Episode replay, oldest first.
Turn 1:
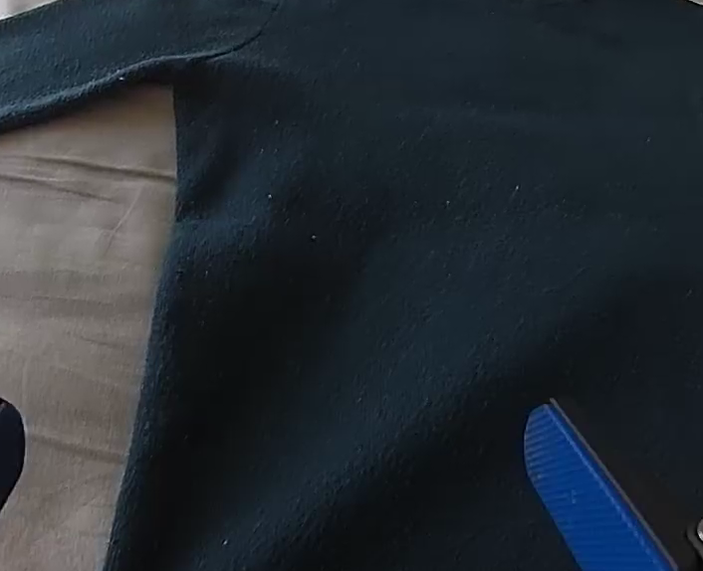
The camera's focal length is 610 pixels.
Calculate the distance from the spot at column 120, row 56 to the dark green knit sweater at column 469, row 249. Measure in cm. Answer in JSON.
{"estimate_cm": 23.1}

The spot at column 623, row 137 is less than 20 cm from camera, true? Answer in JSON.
{"estimate": false}

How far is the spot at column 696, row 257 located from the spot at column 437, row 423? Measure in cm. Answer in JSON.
{"estimate_cm": 17.6}

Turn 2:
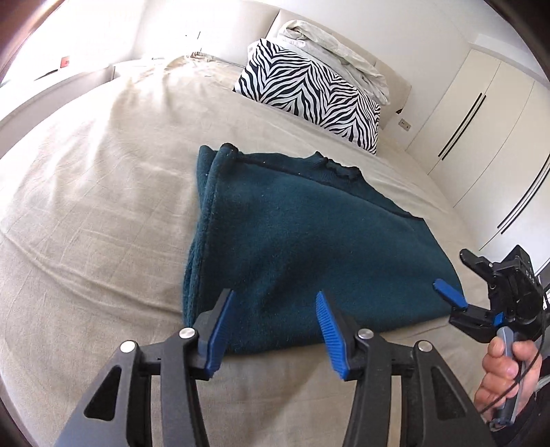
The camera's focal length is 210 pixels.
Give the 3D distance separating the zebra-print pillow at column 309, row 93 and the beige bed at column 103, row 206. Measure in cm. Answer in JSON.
{"estimate_cm": 72.7}

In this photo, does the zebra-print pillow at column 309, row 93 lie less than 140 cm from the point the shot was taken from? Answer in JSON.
{"estimate": true}

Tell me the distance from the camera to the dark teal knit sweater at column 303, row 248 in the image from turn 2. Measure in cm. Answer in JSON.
{"estimate_cm": 21.5}

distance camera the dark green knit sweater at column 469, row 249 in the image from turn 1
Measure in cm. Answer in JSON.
{"estimate_cm": 27.8}

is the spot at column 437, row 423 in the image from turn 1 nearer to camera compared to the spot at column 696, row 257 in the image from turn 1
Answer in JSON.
{"estimate": true}

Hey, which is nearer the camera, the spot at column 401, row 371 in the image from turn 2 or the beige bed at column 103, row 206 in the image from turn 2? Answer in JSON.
{"estimate": "spot at column 401, row 371 in the image from turn 2"}

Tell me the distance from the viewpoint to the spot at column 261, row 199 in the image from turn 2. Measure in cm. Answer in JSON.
{"estimate_cm": 23.3}

